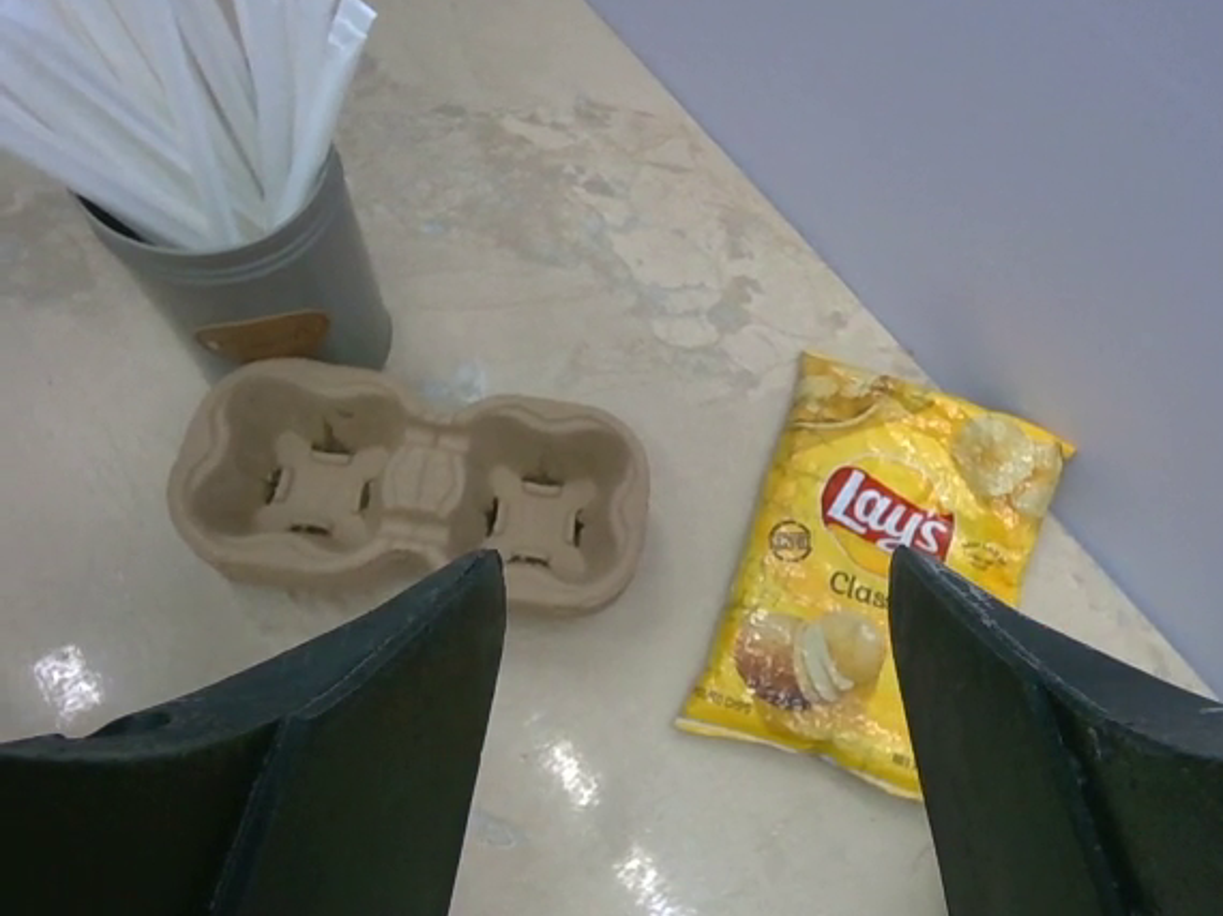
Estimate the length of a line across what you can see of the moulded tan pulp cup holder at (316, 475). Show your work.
Physical span ~ 21.4 cm
Edges: (176, 461), (646, 507)
Apparent span = sqrt((646 - 176)**2 + (507 - 461)**2) = 472 px
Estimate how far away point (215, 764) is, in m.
0.061
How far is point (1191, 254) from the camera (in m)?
0.380
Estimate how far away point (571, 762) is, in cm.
42.9
